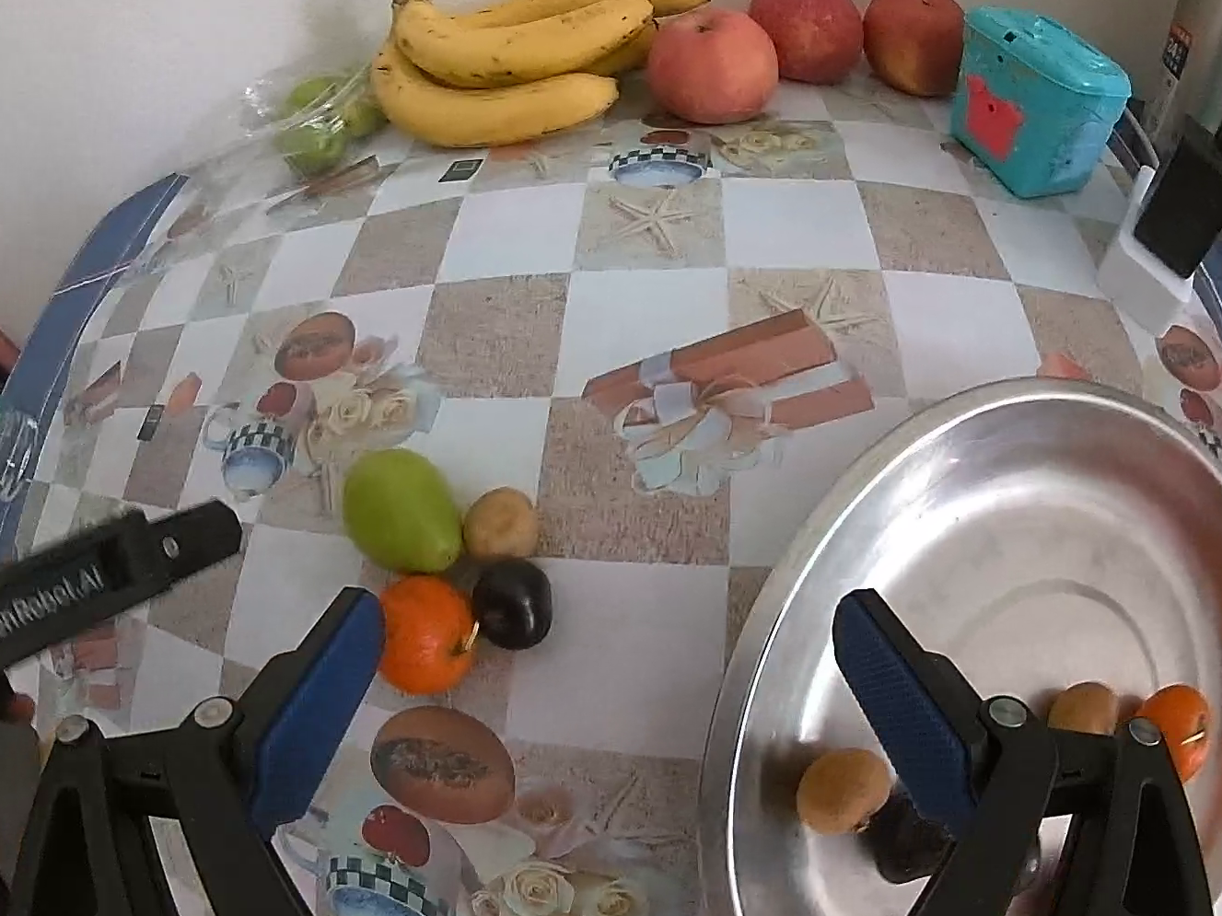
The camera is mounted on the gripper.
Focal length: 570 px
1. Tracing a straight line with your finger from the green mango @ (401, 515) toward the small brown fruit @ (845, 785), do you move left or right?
right
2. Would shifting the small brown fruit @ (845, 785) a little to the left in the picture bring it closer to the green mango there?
yes
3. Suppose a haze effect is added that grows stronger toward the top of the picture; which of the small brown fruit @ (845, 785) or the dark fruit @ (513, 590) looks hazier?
the dark fruit
